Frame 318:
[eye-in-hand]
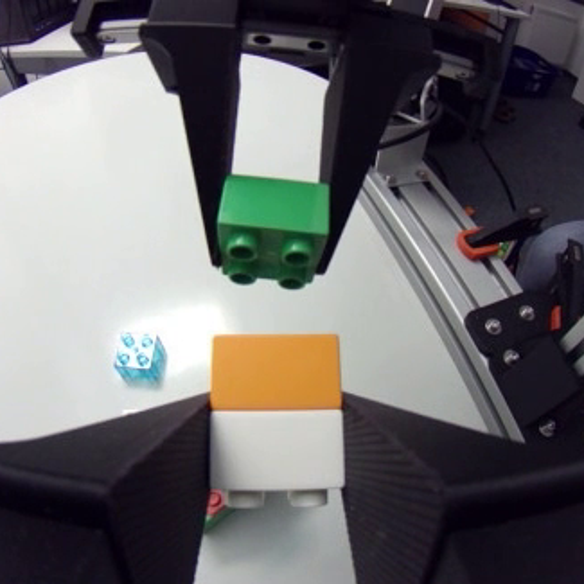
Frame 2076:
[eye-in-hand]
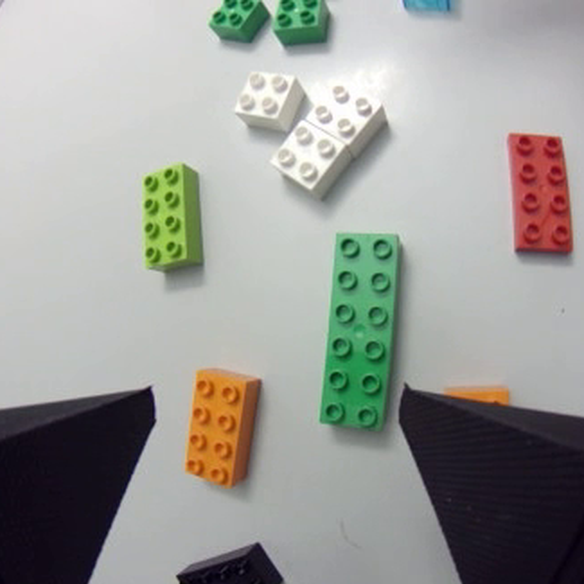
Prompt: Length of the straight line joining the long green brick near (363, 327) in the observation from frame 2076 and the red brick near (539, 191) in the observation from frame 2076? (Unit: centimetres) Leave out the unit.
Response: 11.5

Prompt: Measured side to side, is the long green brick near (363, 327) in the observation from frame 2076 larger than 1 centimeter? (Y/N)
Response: Y

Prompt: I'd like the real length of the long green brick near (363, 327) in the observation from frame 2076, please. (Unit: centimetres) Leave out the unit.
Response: 9.5

